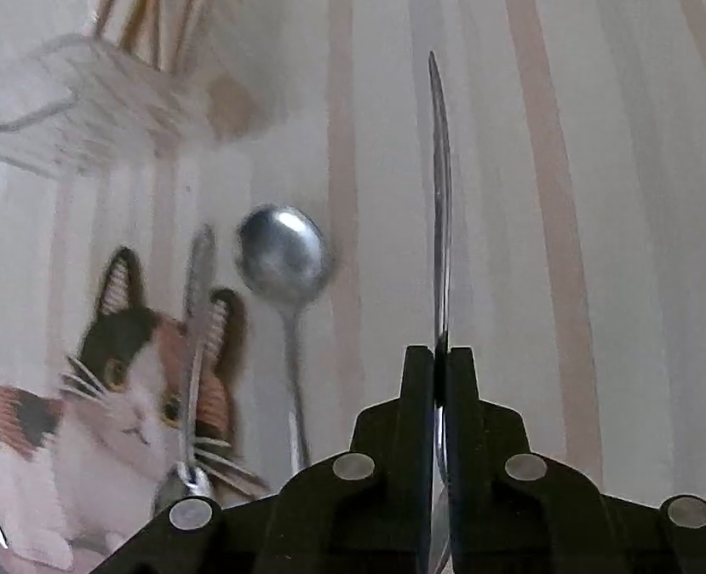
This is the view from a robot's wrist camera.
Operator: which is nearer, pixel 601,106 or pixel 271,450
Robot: The nearer one is pixel 601,106.
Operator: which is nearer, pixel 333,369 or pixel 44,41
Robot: The nearer one is pixel 333,369.
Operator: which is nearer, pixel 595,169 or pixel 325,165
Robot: The nearer one is pixel 595,169.
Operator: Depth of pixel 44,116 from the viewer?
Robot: About 18.9 cm.
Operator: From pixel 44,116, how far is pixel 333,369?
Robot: Close to 16.3 cm.
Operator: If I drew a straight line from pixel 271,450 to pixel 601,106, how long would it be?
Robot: Somewhere around 20.0 cm.
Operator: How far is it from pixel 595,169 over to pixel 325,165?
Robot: About 11.3 cm apart.
